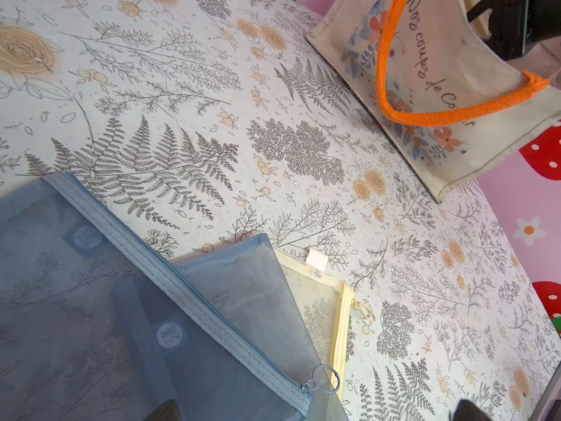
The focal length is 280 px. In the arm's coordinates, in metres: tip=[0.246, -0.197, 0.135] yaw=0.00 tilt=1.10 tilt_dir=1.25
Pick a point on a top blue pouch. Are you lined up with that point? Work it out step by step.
Top blue pouch: at (38, 294)
Where the gripper would land if lowered vertically: (221, 420)
Gap right in the image ≈ -0.115 m
Gap up in the image ≈ 0.058 m
Image right, in the arm's axes = (cos(yaw), sin(yaw)) = (cos(0.00), sin(0.00)) = (1.000, 0.000)
Image up, in the arm's axes = (-sin(yaw), cos(yaw)) = (0.000, 1.000)
Move = gap right × image right + gap up × image up = -0.115 × (1.000, 0.000) + 0.058 × (0.000, 1.000) = (-0.115, 0.058) m
New position = tip + move = (0.246, -0.197) + (-0.115, 0.058) = (0.131, -0.139) m
Distance to move = √((-0.115)² + 0.058²) = 0.129 m
Lined up (within 0.02 m)? 0.129 ≥ 0.02, so no
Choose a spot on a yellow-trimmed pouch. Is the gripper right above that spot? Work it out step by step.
Yellow-trimmed pouch: at (321, 311)
Where the gripper would land if lowered vertically: (221, 420)
Gap right in the image ≈ 0.077 m
Gap up in the image ≈ 0.084 m
Image right, in the arm's axes = (cos(yaw), sin(yaw)) = (cos(0.00), sin(0.00)) = (1.000, 0.000)
Image up, in the arm's axes = (-sin(yaw), cos(yaw)) = (0.000, 1.000)
Move = gap right × image right + gap up × image up = 0.077 × (1.000, 0.000) + 0.084 × (0.000, 1.000) = (0.077, 0.084) m
New position = tip + move = (0.246, -0.197) + (0.077, 0.084) = (0.323, -0.113) m
Distance to move = √(0.077² + 0.084²) = 0.114 m
Lined up (within 0.02 m)? 0.114 ≥ 0.02, so no
